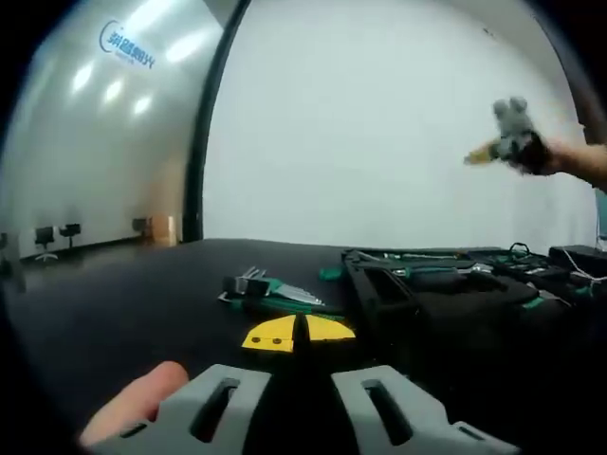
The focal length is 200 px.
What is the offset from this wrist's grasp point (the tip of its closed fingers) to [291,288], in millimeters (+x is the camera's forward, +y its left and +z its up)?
(137, 19, -31)

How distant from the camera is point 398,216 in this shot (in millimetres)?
606

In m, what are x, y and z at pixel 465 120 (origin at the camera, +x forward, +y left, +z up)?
(0.536, -0.638, 0.433)

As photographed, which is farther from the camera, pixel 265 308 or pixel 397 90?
pixel 397 90

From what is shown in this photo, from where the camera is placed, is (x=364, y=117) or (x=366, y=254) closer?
(x=366, y=254)

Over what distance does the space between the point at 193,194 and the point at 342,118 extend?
577 mm

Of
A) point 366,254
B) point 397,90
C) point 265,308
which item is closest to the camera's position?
point 265,308

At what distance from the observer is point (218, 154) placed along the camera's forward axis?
0.635 meters

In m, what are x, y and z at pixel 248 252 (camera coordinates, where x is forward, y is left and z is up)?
(0.470, 0.144, -0.060)

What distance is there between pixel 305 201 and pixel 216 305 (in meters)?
0.475

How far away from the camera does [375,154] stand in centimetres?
59.5

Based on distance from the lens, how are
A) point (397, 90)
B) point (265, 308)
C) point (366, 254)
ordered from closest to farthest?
point (265, 308)
point (366, 254)
point (397, 90)

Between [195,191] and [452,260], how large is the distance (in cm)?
76.4

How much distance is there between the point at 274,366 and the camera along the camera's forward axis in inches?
2.56

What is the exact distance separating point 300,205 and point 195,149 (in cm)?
43.8

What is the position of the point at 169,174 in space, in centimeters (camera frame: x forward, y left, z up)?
(52.3, 44.7, 17.1)

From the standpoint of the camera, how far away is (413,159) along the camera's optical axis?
58.3 cm

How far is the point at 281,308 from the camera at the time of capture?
18.0 cm

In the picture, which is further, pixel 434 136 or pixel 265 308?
pixel 434 136

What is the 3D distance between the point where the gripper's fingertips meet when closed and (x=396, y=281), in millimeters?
126

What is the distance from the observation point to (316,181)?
2.032 ft

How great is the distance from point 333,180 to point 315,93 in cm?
32.7

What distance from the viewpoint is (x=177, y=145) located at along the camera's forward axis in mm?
533

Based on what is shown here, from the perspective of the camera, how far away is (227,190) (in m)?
0.644

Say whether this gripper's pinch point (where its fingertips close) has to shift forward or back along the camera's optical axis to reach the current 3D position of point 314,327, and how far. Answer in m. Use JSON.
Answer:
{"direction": "back", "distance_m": 0.028}

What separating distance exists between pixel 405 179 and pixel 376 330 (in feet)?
1.967

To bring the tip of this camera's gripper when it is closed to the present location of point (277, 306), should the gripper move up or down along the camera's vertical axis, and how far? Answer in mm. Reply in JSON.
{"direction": "down", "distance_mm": 26}
